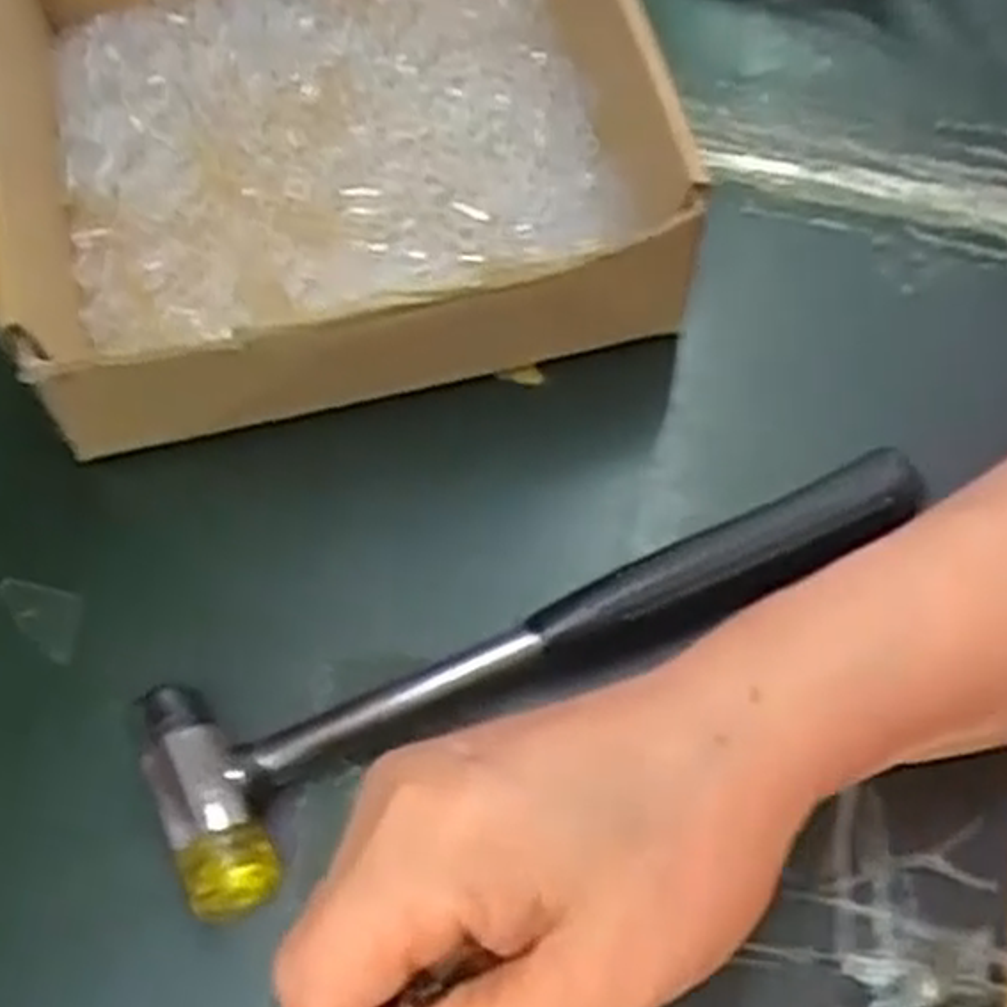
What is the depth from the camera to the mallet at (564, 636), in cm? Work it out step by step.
Edge pixels: (141, 760), (927, 501)
True size across the view ~ 23.5 cm
Size in pixels = sqrt((927 - 141)**2 + (760 - 501)**2) = 828 px
Focal length ~ 1300 px
Distance = focal length * true size / size in pixels = 1300 * 23.5 / 828 = 36.9 cm
